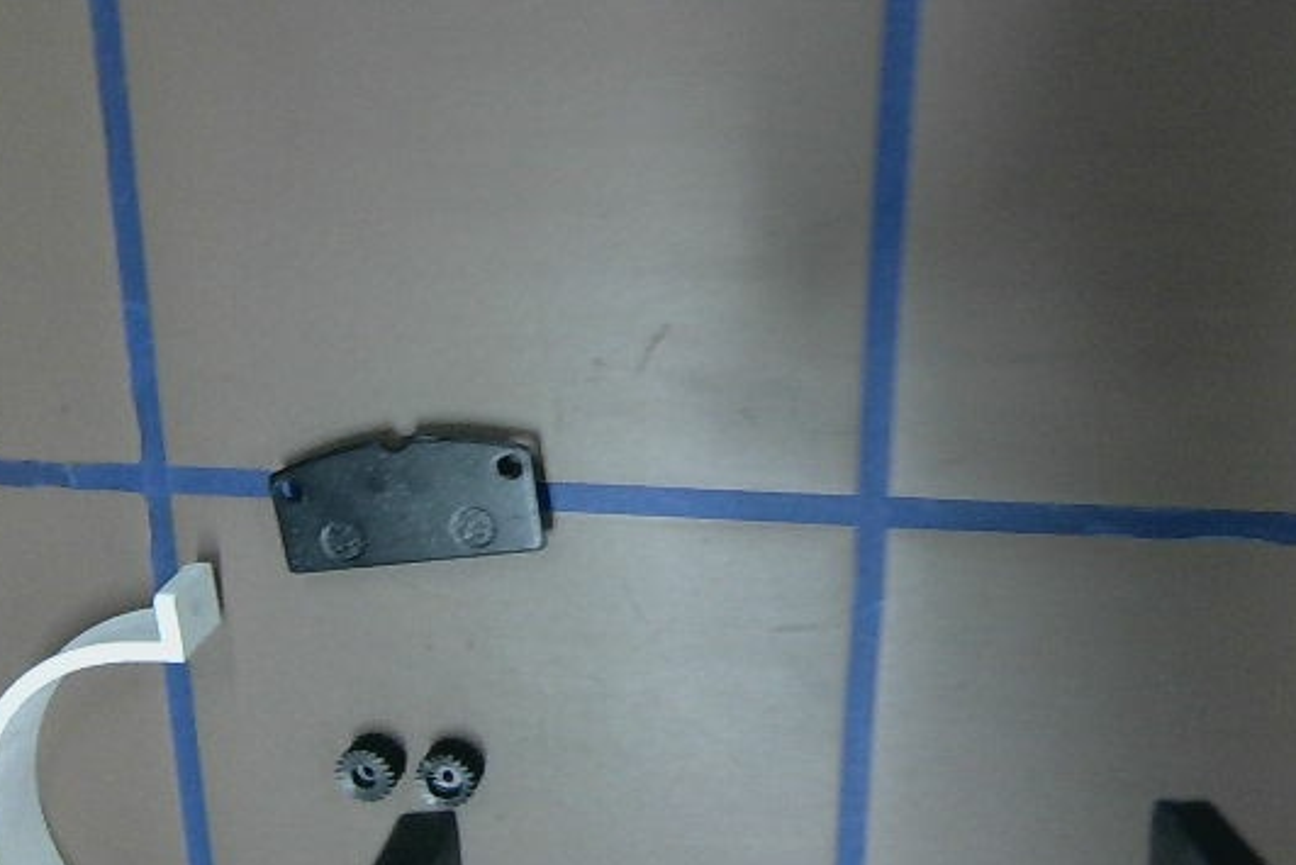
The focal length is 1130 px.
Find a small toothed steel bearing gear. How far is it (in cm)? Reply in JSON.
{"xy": [371, 763], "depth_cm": 39.1}
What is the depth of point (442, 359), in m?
0.36
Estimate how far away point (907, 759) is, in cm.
37.5
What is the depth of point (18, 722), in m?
0.40
